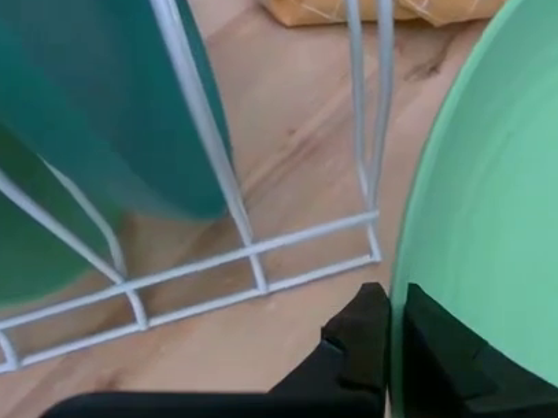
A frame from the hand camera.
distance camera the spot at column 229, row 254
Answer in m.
0.255 m
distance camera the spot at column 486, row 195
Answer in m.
0.117 m
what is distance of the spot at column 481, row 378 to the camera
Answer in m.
0.057 m
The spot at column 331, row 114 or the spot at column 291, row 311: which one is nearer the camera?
The spot at column 291, row 311
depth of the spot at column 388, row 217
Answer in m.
0.282 m
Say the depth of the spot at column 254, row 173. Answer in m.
0.295 m
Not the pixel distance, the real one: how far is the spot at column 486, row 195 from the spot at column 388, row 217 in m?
0.166 m
